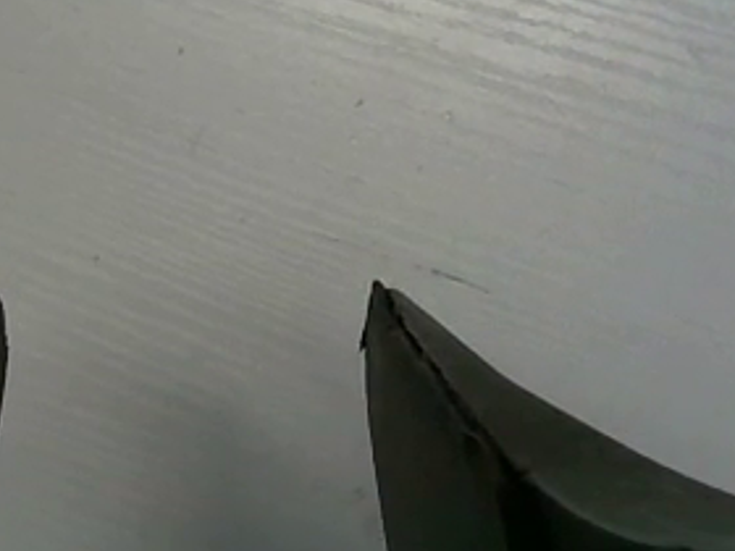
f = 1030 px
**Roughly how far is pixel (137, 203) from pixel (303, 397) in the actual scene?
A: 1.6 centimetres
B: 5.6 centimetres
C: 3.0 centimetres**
B

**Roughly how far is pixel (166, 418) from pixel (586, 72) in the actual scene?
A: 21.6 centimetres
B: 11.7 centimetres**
B

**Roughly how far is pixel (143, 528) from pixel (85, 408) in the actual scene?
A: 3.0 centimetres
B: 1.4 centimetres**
A

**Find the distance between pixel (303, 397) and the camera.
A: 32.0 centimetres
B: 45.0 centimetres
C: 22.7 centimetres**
C

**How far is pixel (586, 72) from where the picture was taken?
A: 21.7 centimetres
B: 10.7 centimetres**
A

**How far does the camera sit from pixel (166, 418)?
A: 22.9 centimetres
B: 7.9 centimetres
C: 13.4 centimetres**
A

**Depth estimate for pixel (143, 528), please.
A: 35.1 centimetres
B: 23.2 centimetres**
B

